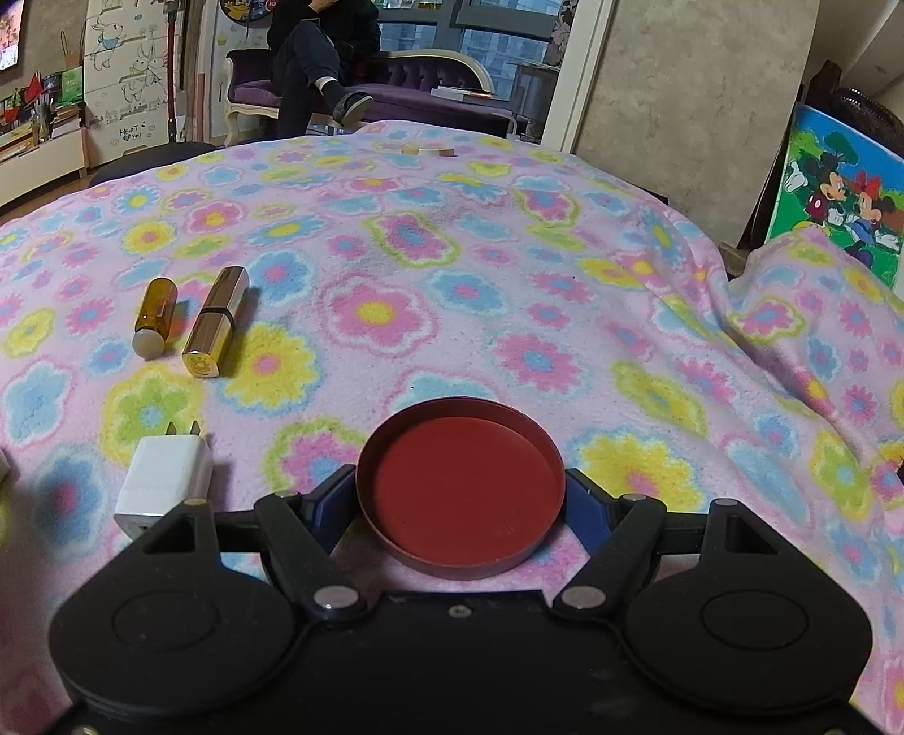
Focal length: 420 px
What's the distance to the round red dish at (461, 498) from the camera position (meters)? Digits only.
0.132

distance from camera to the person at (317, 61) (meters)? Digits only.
1.071

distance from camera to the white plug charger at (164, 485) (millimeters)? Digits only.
118

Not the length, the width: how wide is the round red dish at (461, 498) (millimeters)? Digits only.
67

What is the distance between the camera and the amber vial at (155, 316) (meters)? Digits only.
0.185

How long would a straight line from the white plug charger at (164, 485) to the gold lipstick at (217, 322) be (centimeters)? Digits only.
9.8

